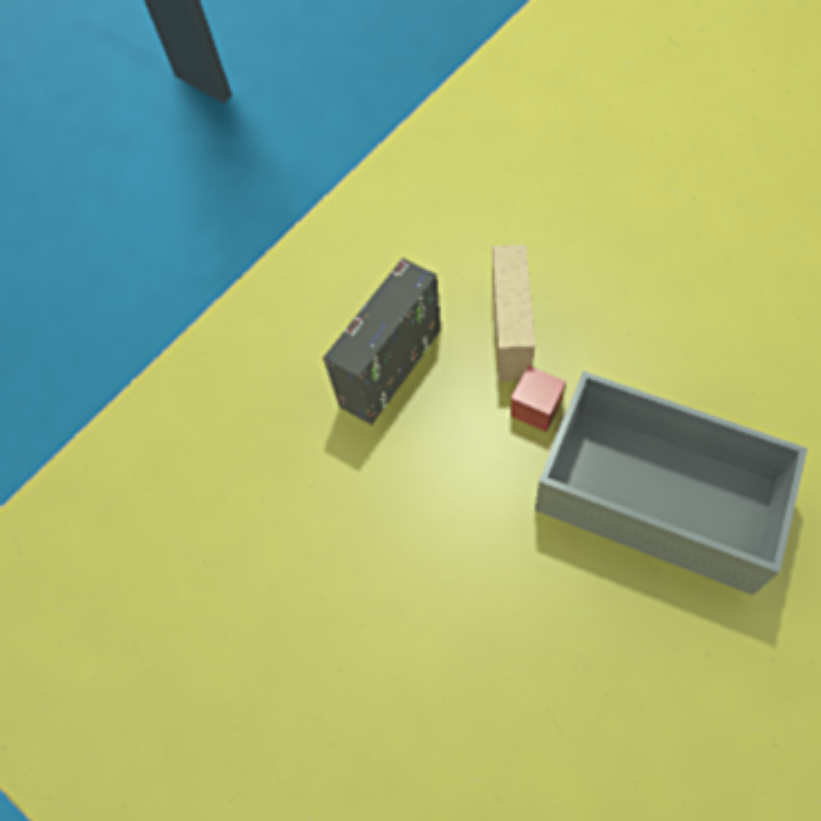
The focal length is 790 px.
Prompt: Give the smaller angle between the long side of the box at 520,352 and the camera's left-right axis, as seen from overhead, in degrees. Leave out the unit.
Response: 90

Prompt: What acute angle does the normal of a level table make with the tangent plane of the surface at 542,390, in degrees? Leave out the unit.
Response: 90

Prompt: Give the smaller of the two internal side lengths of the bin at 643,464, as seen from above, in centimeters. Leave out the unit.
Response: 12.6

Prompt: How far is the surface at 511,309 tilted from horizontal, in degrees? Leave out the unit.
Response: 0

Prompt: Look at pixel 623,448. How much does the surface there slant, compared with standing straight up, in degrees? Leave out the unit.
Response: 90

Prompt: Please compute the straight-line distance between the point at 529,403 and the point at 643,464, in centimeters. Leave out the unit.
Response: 14.5

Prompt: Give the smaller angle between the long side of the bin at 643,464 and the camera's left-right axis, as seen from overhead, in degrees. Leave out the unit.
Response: 25

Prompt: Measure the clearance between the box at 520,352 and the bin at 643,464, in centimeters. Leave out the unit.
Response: 6.1

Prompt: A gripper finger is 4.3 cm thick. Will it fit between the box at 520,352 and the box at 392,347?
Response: yes

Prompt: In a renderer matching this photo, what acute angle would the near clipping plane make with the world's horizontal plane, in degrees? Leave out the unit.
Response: 27

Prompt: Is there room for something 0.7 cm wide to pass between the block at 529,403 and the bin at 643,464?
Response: yes

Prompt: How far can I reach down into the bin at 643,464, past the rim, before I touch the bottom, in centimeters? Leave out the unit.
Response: 7.9

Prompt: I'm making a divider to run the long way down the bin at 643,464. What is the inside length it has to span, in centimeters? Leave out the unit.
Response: 22.9

